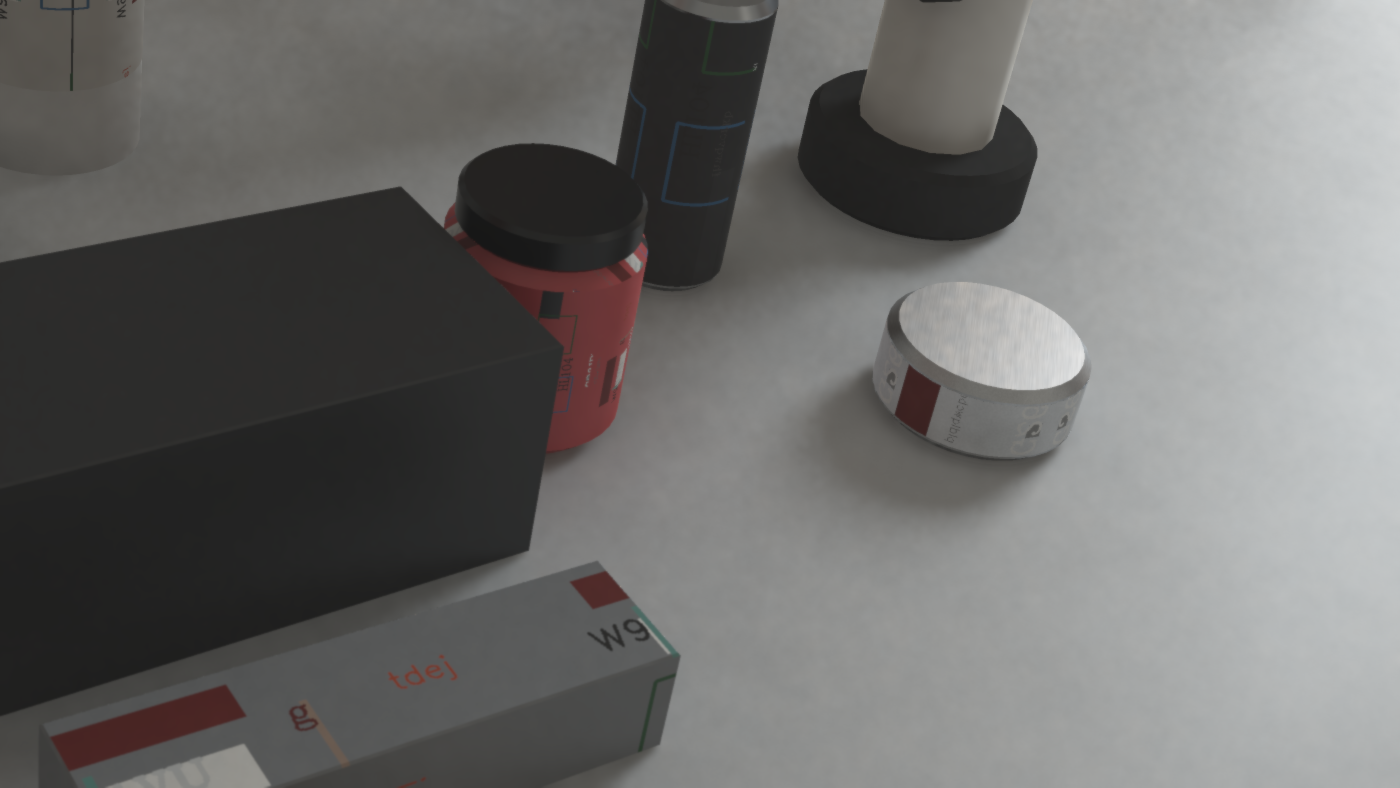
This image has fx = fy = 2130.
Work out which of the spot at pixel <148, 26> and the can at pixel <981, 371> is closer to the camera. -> The can at pixel <981, 371>.
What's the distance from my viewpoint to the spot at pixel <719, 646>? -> 0.730 meters.
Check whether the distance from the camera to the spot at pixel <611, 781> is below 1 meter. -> Yes.
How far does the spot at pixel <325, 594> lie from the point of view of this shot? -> 0.700 meters.
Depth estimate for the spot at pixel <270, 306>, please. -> 0.689 meters.
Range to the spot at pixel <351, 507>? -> 0.684 meters.
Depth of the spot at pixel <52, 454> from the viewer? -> 0.609 meters.
